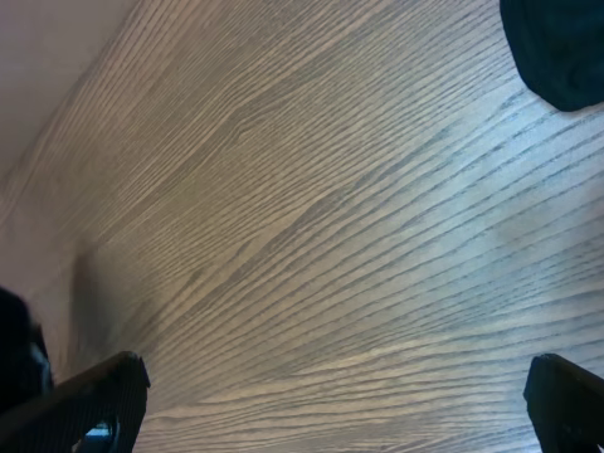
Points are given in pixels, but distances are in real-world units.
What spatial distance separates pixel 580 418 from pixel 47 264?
2.105 ft

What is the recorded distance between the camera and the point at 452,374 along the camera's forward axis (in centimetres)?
27.2

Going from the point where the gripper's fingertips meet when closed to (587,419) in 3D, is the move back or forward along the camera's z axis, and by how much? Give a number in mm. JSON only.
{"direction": "back", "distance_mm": 25}

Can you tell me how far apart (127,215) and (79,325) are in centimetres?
19.3

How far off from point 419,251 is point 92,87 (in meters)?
0.399

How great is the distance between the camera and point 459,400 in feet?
0.890

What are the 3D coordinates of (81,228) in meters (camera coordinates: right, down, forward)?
(-0.266, 0.002, 0.515)

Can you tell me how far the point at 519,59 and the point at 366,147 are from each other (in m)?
0.111

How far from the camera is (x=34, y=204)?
1.883 ft

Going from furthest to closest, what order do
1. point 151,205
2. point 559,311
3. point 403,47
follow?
point 151,205
point 403,47
point 559,311

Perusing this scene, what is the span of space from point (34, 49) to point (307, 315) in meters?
0.363

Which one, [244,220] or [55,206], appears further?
[55,206]

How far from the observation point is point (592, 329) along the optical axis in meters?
0.220

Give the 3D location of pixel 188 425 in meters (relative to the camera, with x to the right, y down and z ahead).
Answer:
(-0.122, 0.215, 0.450)

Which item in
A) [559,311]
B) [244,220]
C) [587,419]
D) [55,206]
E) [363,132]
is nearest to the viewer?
[587,419]

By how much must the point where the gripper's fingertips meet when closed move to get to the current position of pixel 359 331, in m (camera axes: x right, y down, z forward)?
(0.037, 0.046, 0.216)

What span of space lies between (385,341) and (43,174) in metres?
0.490

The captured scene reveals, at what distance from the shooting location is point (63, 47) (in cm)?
42.0

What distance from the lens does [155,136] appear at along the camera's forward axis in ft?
1.361

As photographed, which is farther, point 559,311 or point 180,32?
point 180,32

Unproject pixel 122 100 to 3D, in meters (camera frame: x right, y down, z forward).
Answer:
(-0.184, -0.131, 0.436)

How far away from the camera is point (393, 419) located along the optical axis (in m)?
0.303

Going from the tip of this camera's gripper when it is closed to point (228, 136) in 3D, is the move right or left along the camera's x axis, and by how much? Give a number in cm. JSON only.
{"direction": "left", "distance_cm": 7.1}

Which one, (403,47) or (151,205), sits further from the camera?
(151,205)

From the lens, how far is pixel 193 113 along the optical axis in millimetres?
381

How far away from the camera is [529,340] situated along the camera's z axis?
241 mm

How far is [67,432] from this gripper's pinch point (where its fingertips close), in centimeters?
5.2
